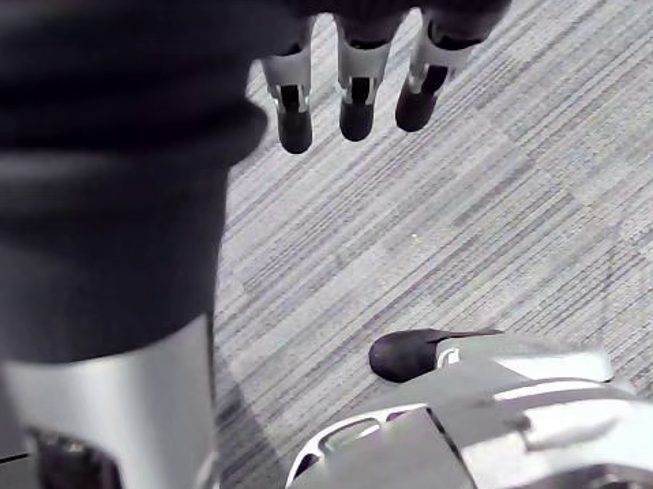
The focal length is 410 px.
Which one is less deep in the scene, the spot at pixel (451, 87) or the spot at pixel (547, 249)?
The spot at pixel (547, 249)

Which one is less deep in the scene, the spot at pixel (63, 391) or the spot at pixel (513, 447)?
The spot at pixel (63, 391)

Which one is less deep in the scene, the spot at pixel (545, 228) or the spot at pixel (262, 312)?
The spot at pixel (545, 228)

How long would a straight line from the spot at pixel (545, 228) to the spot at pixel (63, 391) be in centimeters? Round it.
60 cm

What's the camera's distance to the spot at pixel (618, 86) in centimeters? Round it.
56 cm

